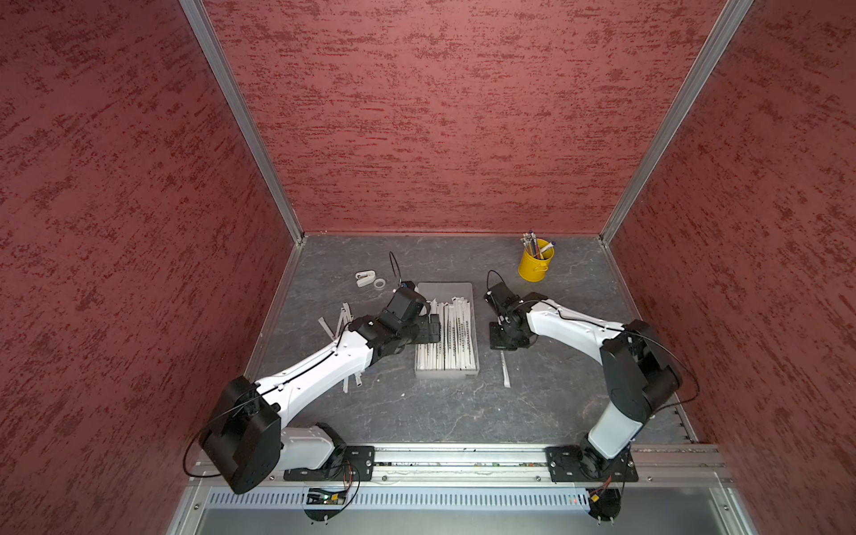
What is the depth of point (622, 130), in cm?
94.8
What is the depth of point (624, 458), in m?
0.76
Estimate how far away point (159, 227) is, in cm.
64.8
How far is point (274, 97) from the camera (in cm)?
87.4
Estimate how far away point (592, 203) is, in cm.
116.8
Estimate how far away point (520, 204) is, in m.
1.17
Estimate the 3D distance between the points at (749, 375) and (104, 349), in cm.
124.7
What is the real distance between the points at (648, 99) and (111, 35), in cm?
118.0
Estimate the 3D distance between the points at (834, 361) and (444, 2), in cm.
100.4
